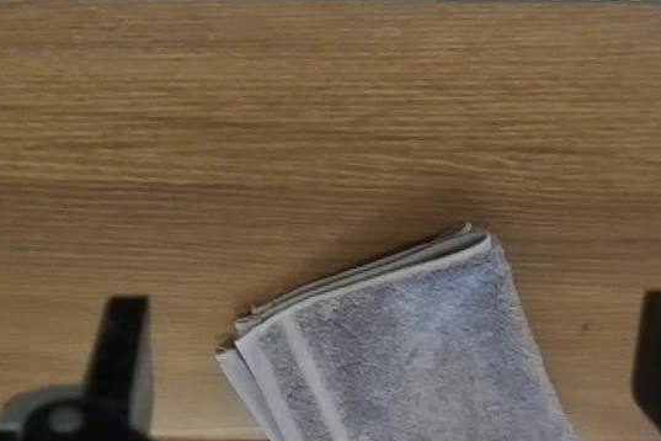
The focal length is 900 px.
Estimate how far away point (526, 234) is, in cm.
55.3
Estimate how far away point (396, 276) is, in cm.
54.1
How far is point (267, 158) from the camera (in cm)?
53.8
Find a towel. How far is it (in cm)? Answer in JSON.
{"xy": [385, 373], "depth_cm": 57.2}
